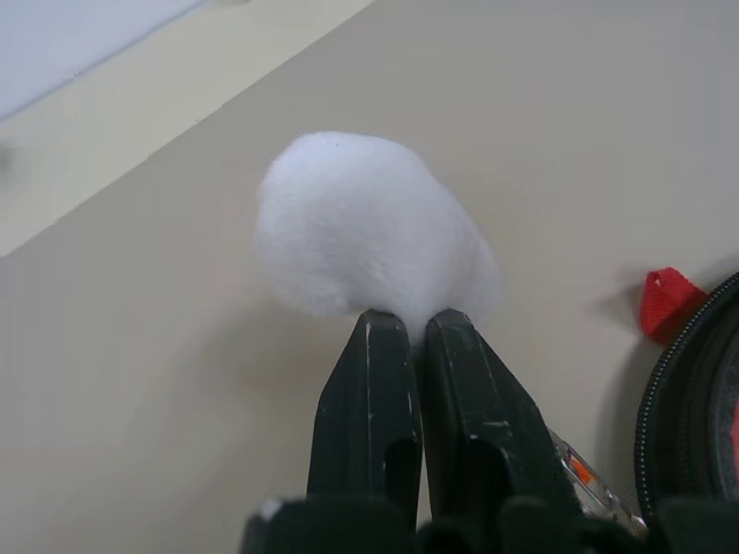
<question>What distance is the white fluffy puff at (358, 226) from the camera at, in millimetres? Number only.</question>
<answer>89</answer>
<question>What's the range from the camera to pixel (416, 322), in millimetres? Number only.</question>
<answer>84</answer>
<question>I need the actual distance from the white fluffy puff at (358, 226) to pixel (458, 212), not the on-screen one. Measure in millimetres. Number only.</question>
<answer>25</answer>
